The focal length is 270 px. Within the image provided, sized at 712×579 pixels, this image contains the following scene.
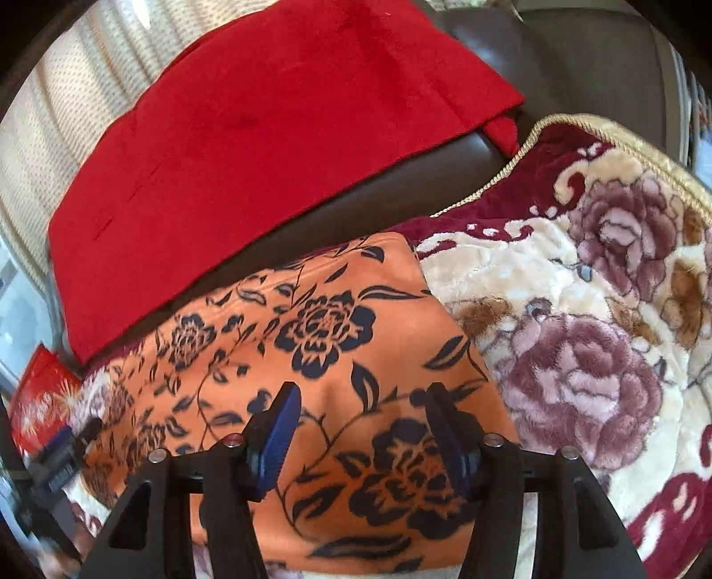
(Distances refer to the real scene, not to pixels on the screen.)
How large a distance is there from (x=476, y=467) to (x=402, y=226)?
1.015 ft

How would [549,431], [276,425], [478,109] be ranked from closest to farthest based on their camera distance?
[276,425], [549,431], [478,109]

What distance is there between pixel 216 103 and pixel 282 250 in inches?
11.79

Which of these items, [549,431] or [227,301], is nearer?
[549,431]

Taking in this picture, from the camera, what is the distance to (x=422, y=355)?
16.7 centimetres

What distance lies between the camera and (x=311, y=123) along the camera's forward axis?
1.078 feet

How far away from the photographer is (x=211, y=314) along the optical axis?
0.27 meters

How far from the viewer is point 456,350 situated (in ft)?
0.53

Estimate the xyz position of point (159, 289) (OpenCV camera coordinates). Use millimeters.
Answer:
(-391, -43, 443)

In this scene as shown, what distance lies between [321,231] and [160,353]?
269 millimetres

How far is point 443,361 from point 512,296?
0.10 meters

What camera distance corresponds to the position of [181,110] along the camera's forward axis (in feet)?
1.07

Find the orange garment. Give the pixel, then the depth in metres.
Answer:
(333,311), 0.208 metres

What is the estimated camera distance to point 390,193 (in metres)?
0.35

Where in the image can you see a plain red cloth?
(266, 156)

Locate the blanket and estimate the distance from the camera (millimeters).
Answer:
(578,356), 152 millimeters

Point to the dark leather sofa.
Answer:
(578, 57)

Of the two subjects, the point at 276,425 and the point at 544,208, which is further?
the point at 544,208

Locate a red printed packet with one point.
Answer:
(39, 396)

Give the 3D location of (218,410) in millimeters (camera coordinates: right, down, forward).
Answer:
(-110, 78, 188)

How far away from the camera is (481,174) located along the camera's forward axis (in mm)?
322

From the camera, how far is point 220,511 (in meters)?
0.05
